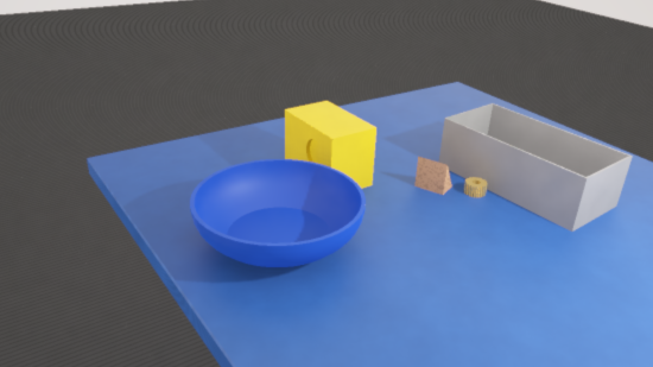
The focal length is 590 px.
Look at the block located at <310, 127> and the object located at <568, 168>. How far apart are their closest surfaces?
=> about 13 cm
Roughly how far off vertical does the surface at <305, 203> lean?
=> about 56°
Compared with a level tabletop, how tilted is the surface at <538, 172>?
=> about 90°
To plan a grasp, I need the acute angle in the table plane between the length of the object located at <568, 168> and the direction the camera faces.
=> about 39°
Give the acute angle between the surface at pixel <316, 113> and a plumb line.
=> about 90°
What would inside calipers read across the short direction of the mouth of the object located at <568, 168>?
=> about 11 cm
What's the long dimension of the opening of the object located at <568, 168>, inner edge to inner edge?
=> about 24 cm
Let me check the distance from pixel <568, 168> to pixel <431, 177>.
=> about 22 cm
